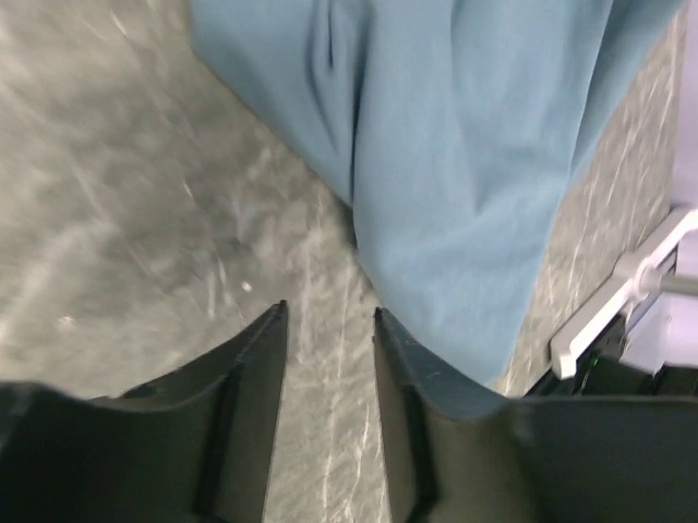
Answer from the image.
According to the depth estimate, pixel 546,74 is 229 mm from the camera.
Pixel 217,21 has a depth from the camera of 167 mm.
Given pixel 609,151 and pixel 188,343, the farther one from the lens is pixel 609,151.
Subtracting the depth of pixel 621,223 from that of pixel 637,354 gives 137 mm.
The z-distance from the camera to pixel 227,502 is 79 mm.
